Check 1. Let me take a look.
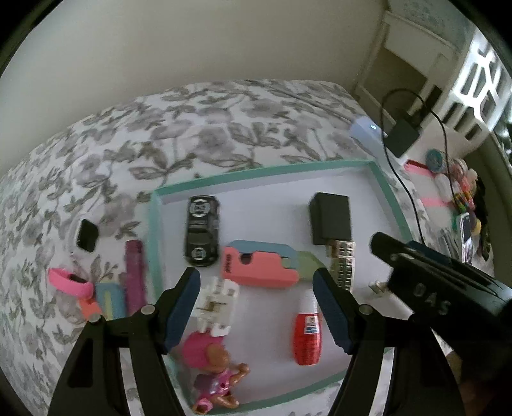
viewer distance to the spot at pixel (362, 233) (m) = 0.218
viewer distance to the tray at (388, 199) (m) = 0.222
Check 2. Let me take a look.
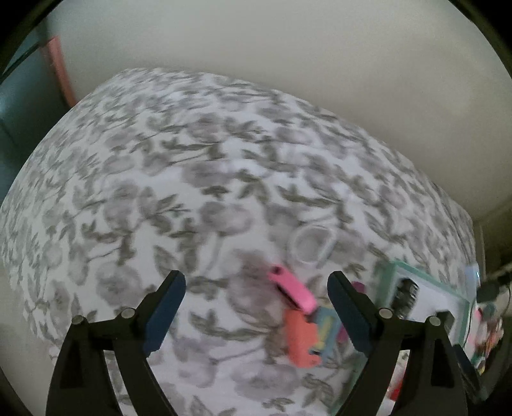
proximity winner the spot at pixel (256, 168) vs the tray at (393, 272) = tray at (393, 272)
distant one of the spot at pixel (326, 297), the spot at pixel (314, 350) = spot at pixel (326, 297)
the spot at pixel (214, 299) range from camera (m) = 0.201
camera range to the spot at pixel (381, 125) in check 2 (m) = 0.356
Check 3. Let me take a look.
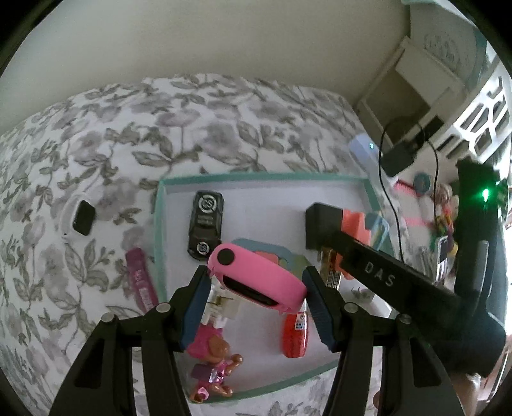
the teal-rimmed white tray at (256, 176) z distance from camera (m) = 0.221
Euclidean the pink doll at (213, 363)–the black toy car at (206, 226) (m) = 0.132
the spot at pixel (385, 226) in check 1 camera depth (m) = 0.226
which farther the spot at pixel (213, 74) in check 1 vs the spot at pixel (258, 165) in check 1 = spot at pixel (213, 74) in check 1
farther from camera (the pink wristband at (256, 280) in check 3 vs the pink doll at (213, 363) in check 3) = pink doll
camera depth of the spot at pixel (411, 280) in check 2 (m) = 0.204
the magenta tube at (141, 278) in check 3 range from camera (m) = 0.169
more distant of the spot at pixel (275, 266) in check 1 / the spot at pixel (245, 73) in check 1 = spot at pixel (245, 73) in check 1
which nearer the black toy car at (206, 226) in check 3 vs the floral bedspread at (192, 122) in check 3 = black toy car
